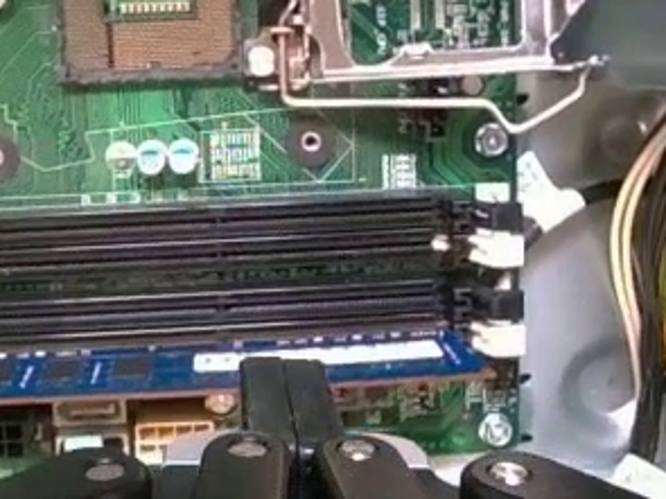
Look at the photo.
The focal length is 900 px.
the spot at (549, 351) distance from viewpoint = 244 millimeters
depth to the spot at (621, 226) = 229 millimeters
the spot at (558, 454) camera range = 251 millimeters
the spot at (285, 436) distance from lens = 136 millimeters
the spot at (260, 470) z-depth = 115 millimeters
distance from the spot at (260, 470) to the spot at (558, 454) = 154 millimeters
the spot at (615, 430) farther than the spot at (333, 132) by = 40 millimeters
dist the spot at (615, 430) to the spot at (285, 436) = 143 millimeters
